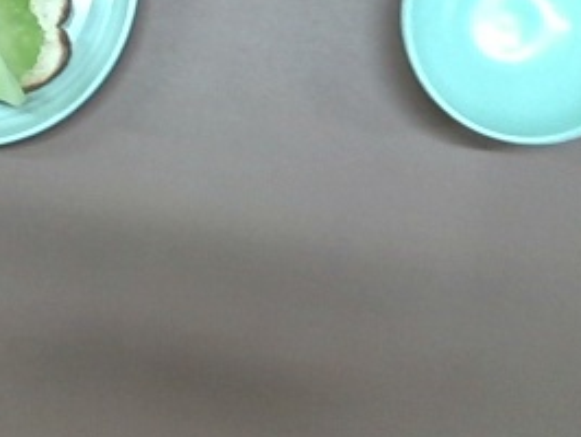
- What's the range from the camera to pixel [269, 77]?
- 50.3 centimetres
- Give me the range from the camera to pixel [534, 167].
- 51.9 centimetres
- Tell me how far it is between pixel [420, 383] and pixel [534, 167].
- 14.6 centimetres
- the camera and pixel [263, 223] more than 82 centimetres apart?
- No
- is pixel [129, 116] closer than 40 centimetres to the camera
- No
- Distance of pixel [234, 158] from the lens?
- 50.8 centimetres
